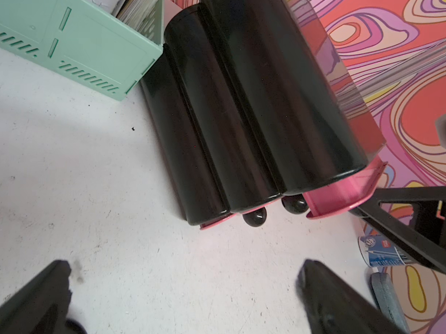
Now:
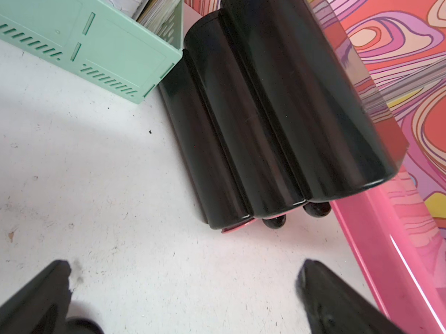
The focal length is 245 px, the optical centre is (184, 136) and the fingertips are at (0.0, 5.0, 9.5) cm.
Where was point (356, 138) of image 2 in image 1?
[327, 131]
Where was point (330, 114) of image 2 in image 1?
[306, 108]
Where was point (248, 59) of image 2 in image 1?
[227, 56]
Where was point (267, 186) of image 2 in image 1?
[244, 181]
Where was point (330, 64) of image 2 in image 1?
[306, 62]
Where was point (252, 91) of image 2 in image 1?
[230, 88]
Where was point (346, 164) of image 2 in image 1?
[318, 157]
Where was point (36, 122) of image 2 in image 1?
[12, 121]
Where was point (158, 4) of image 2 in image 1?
out of view
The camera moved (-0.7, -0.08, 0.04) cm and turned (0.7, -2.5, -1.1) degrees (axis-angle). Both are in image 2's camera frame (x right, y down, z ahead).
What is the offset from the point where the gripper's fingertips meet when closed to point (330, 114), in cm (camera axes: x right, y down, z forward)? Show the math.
Match in image 1: (306, 108)
Lens distortion: small
Without the rotation = (306, 108) rotated by (-0.7, 2.5, 1.1) degrees = (320, 113)
Disparity in x = 320 - 330 = -10 px
Pixels from centre = 320 - 184 = 136 px
Depth = (focal length * move right - pixels from centre * move ahead) / disparity = (245 * (-0.7) - 136 * 0.04) / (-10) = (-171.5 - 5.44) / (-10) = -176.94 / (-10) = 17.7 cm
Right of the camera = (x - centre x) * depth / focal length = (330 - 184) * 17.7 / 245 = 10.5 cm
Down from the camera = (y - centre y) * depth / focal length = (114 - 136) * 17.7 / 245 = -1.6 cm
Offset = (right, down, depth) - fingertips = (10.5, -1.6, 17.7) - (0.0, 5.0, 9.5) = (10.5, -6.6, 8.2) cm
Would the fingertips close on that exact spot? no
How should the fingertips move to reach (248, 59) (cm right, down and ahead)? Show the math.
Match in image 1: (227, 56)
Lens distortion: small
Without the rotation = (227, 56) rotated by (-0.7, 2.5, 1.1) degrees = (239, 60)
Disparity in x = 239 - 248 = -9 px, too small to triangulate
Estimated depth ~ 22.5 cm
Right of the camera ~ 5.9 cm
Down from the camera ~ -6.7 cm
Offset = (right, down, depth) - fingertips = (5.9, -6.7, 22.5) - (0.0, 5.0, 9.5) = (5.9, -11.7, 13.0) cm
Would the fingertips close on that exact spot? no
